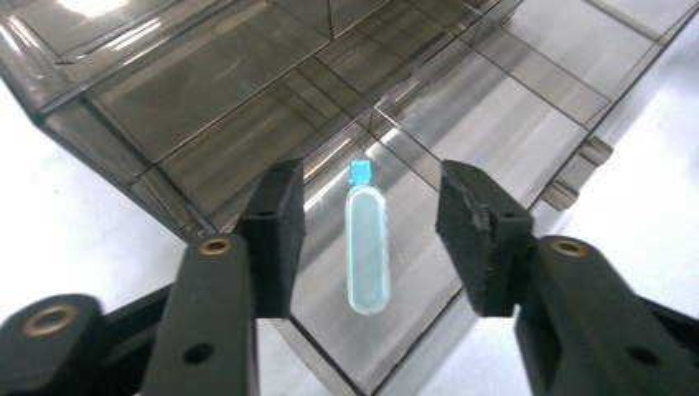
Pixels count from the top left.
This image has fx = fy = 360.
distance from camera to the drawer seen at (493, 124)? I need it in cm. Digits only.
19.7

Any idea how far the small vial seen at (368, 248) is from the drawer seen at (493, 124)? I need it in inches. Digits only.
4.6

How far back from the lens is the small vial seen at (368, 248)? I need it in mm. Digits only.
126

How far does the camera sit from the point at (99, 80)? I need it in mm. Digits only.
78

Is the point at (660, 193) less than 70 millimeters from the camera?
No

